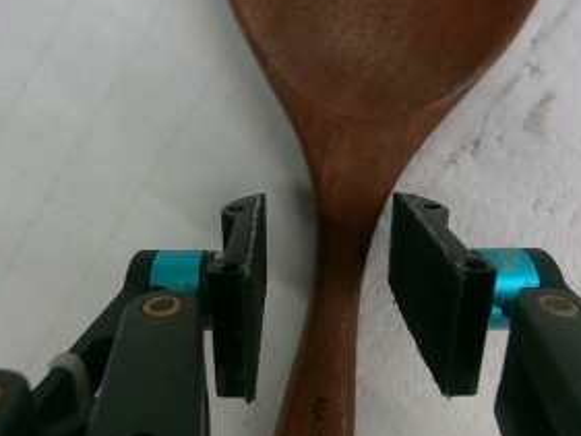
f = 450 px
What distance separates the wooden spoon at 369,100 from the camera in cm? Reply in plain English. That's 8.1 cm.
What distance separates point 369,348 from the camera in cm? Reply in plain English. That's 12.0 cm.
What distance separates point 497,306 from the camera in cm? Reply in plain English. That's 7.1 cm.
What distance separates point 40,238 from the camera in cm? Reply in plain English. That's 11.9 cm.
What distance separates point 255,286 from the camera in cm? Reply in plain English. That's 7.6 cm.
